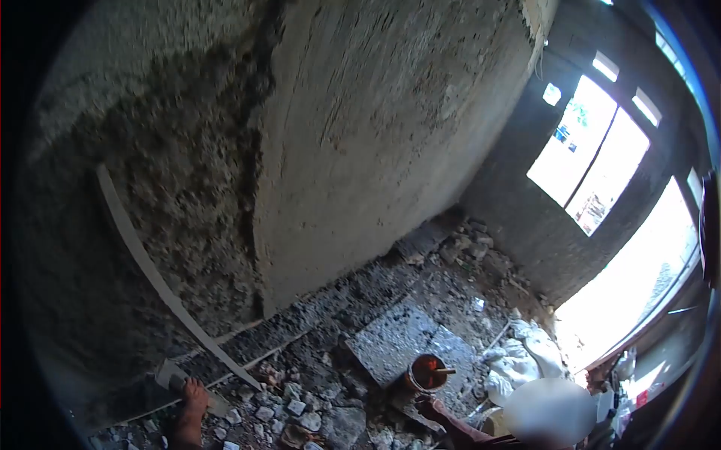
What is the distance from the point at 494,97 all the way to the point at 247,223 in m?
1.55

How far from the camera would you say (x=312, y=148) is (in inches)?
21.41

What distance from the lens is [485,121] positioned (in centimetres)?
133.5

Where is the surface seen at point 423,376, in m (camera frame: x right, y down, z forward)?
(0.319, 0.827, 1.074)

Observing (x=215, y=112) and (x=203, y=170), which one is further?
(x=203, y=170)

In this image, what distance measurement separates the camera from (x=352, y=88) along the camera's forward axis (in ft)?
1.58

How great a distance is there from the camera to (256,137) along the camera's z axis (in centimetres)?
41.1

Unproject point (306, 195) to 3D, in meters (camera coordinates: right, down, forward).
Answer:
(-0.175, -0.097, 0.651)

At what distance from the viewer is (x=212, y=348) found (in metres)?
0.56

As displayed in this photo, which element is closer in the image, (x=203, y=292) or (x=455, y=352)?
(x=203, y=292)

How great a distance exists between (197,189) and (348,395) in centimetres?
125.4

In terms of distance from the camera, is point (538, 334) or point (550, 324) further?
point (550, 324)

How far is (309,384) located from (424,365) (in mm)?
675

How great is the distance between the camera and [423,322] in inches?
59.95

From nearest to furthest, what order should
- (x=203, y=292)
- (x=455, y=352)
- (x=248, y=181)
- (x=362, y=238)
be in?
1. (x=248, y=181)
2. (x=203, y=292)
3. (x=362, y=238)
4. (x=455, y=352)

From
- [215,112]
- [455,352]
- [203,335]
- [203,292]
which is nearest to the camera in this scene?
[215,112]

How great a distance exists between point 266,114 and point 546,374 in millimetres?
2233

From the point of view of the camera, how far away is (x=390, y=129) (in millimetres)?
704

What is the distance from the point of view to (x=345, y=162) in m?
0.67

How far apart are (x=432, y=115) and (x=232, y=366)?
1.28m

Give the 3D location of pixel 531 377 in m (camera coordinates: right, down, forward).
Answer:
(1.250, 1.127, 1.134)

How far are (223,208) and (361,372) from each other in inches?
46.75

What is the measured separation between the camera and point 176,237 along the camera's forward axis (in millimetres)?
411
